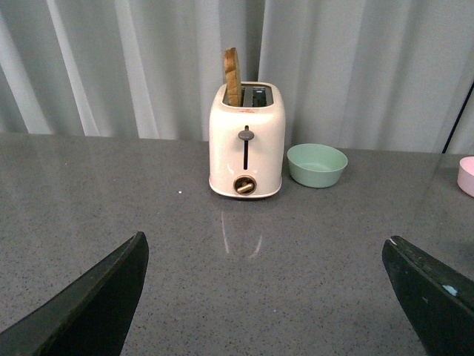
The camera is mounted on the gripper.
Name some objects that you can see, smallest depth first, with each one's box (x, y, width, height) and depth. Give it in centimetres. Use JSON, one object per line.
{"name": "cream toaster", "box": [209, 82, 76, 117], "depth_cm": 46.2}
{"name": "bread slice", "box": [224, 47, 18, 60], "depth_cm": 49.9}
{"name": "pink cup", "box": [458, 156, 16, 41], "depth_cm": 57.2}
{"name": "mint green bowl", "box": [287, 144, 61, 44], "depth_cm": 65.6}
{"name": "grey curtain", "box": [0, 0, 474, 152], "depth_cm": 65.7}

